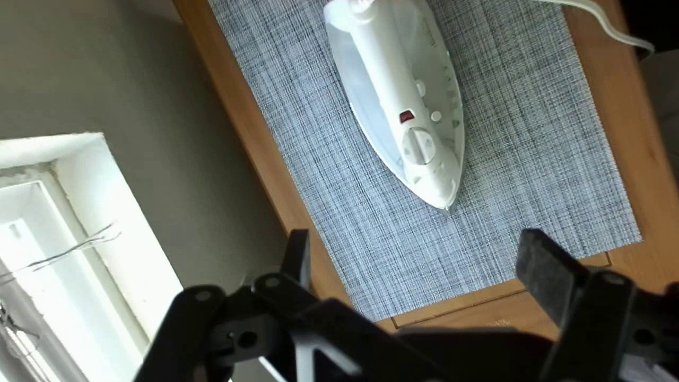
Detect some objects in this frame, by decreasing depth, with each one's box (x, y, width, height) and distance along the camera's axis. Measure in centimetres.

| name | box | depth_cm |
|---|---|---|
| gray woven placemat | [211, 0, 430, 320] | 41.6 |
| white window | [0, 134, 181, 248] | 41.0 |
| white clothes iron | [324, 0, 141, 212] | 30.6 |

